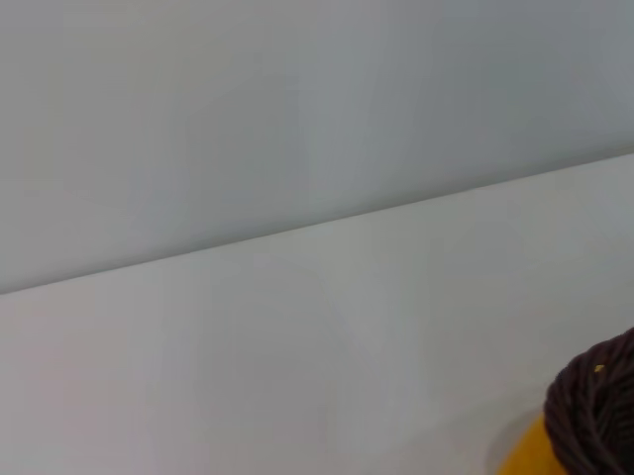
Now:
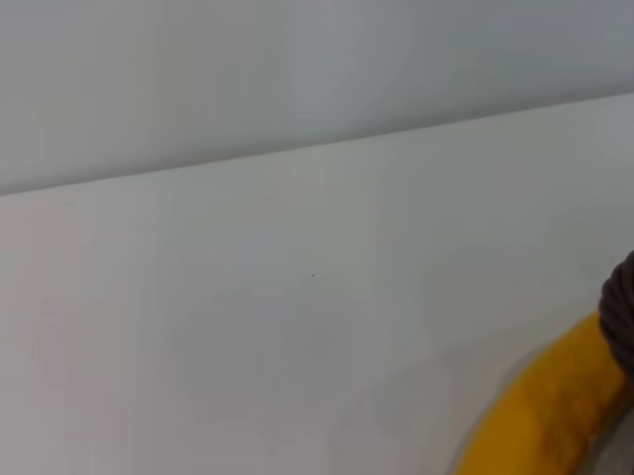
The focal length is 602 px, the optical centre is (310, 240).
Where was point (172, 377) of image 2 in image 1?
[227, 443]
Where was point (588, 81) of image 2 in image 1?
[576, 148]
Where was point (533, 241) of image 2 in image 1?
[530, 308]
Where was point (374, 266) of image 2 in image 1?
[393, 335]
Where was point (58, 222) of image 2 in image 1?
[117, 303]
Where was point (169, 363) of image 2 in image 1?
[223, 431]
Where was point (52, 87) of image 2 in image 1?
[109, 189]
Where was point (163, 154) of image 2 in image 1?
[203, 235]
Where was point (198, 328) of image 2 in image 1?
[245, 397]
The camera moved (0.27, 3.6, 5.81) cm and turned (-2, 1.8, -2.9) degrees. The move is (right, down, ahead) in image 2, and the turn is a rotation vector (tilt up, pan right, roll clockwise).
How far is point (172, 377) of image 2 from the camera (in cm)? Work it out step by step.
Match in image 1: (227, 443)
Lens distortion: small
Without the rotation = (227, 443) rotated by (2, -1.8, 2.9) degrees = (199, 416)
Shift in y = 416 - 377 = 39 px
Pixels from centre = 416 - 240 = 176 px
Depth = (focal length * move down - pixels from centre * move ahead) / shift = (602 * 3.6 - 176 * 5.81) / 39 = (2167.2 - 1022.56) / 39 = 1144.64 / 39 = 29.3 cm
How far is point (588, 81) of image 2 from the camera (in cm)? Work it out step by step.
Match in image 1: (576, 148)
Lens distortion: small
Without the rotation = (576, 148) rotated by (2, -1.8, 2.9) degrees = (560, 141)
Shift in y = 141 - 81 = 60 px
Pixels from centre = 141 - 240 = -99 px
Depth = (focal length * move down - pixels from centre * move ahead) / shift = (602 * 3.6 - (-99) * 5.81) / 60 = (2167.2 - (-575.19)) / 60 = 2742.39 / 60 = 45.7 cm
